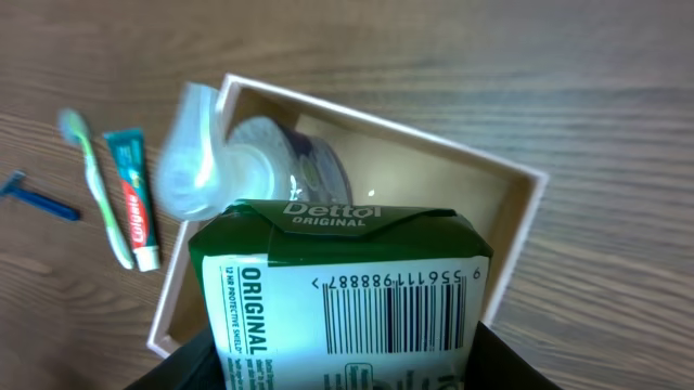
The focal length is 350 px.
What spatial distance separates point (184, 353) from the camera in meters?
0.064

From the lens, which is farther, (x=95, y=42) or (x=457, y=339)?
(x=95, y=42)

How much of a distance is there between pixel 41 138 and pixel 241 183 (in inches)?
15.23

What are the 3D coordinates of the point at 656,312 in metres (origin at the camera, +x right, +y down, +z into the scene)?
(0.209, 0.080, 0.233)

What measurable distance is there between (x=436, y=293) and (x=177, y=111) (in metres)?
0.355

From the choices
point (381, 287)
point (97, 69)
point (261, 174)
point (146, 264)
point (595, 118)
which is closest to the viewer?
point (381, 287)

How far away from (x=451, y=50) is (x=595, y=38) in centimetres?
9.7

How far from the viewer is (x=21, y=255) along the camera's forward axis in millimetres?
415

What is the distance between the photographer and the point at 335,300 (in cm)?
6.2

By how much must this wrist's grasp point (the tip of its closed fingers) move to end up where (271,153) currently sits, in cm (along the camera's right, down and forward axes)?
(-3.9, -5.7, 9.5)

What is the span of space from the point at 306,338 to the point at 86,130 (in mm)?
431

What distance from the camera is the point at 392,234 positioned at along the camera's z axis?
0.066 meters

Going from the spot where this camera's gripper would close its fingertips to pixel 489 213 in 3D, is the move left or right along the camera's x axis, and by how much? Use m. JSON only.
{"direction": "right", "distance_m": 0.109}

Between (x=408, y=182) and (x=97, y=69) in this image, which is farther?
(x=97, y=69)

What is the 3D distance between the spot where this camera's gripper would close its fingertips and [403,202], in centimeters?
19.5

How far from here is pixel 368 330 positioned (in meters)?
0.063

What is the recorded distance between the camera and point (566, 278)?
0.817 ft

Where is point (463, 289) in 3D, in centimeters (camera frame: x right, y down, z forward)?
(2.1, 1.7, 6.2)

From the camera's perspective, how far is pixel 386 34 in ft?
0.945

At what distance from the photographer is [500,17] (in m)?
0.262

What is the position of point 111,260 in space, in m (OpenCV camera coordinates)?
(-0.250, 0.072, 0.374)

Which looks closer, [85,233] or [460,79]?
[460,79]

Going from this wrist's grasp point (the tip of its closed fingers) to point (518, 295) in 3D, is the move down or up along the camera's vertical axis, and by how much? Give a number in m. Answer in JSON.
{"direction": "down", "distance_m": 0.040}

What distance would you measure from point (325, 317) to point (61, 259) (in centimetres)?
46.4

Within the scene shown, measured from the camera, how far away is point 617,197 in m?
0.240

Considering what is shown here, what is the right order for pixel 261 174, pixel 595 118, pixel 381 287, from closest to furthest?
1. pixel 381 287
2. pixel 261 174
3. pixel 595 118

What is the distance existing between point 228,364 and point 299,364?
13mm
